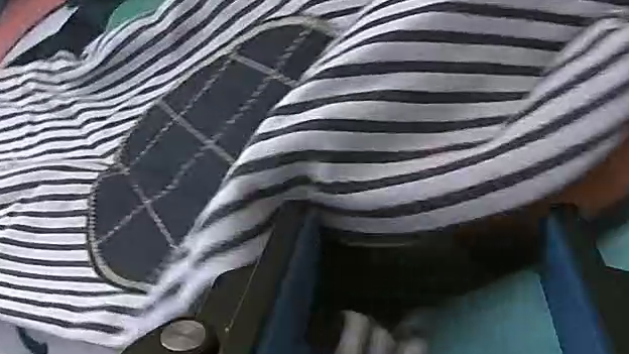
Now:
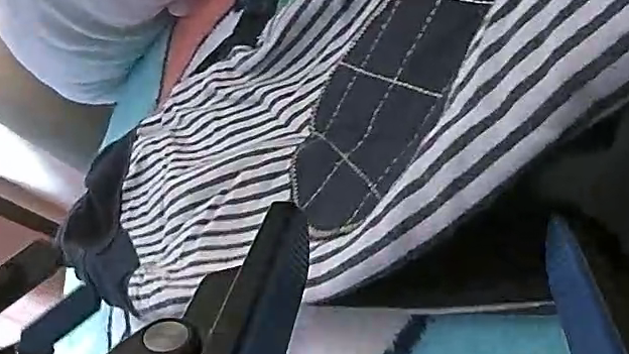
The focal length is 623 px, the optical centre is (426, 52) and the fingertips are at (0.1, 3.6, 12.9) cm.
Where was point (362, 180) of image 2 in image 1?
[161, 233]
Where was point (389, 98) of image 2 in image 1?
[202, 158]
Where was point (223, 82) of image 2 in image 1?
[41, 84]
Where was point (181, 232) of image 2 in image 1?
out of view
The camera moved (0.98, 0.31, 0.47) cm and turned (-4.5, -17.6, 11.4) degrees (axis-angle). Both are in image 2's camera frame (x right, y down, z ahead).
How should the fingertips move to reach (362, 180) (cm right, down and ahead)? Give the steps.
In image 1: (161, 233)
Lens distortion: too large to triangulate
Depth by eye ≈ 16.9 cm
Right of the camera = (x - centre x) × depth / focal length = (362 - 426) × 16.9 / 623 = -1.7 cm
Down from the camera = (y - centre y) × depth / focal length = (180 - 52) × 16.9 / 623 = 3.5 cm
From the fingertips = (right, down, depth) - fingertips = (-1.7, 3.5, 16.9) - (0.1, 3.6, 12.9) = (-1.8, -0.1, 4.0) cm
Would closing now pinch that exact spot? no
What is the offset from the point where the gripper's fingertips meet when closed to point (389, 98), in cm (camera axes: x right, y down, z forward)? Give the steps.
In image 1: (202, 158)
Lens distortion: too large to triangulate
Depth by eye ≈ 17.8 cm
Right of the camera = (x - centre x) × depth / focal length = (389 - 426) × 17.8 / 623 = -1.1 cm
Down from the camera = (y - centre y) × depth / focal length = (98 - 52) × 17.8 / 623 = 1.3 cm
From the fingertips = (right, down, depth) - fingertips = (-1.1, 1.3, 17.8) - (0.1, 3.6, 12.9) = (-1.2, -2.3, 4.9) cm
Would closing now pinch that exact spot? no
